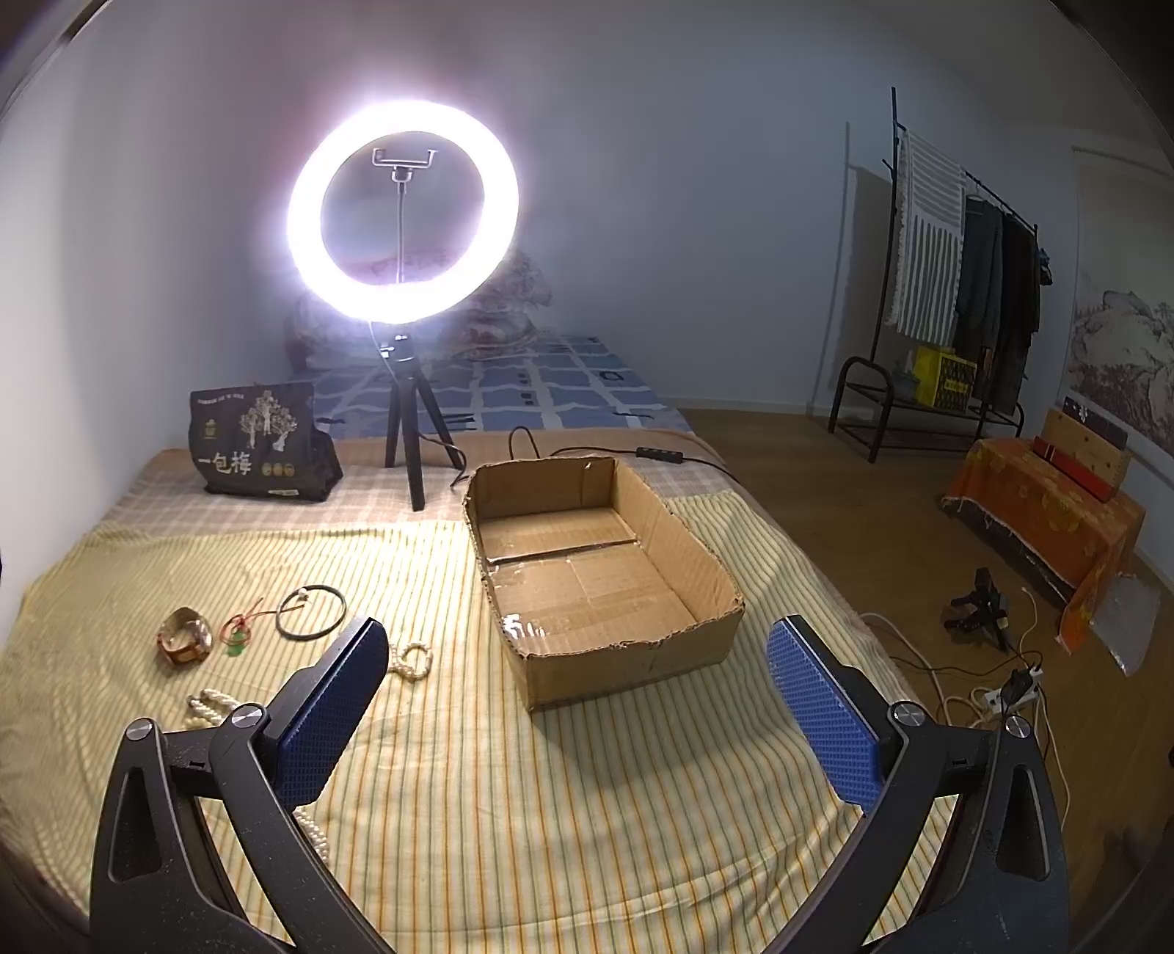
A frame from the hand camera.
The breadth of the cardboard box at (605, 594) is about 7.3 inches.
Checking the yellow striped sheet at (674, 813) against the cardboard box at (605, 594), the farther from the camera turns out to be the cardboard box.
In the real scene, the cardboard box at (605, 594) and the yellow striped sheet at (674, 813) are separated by 8.0 inches, point to point.
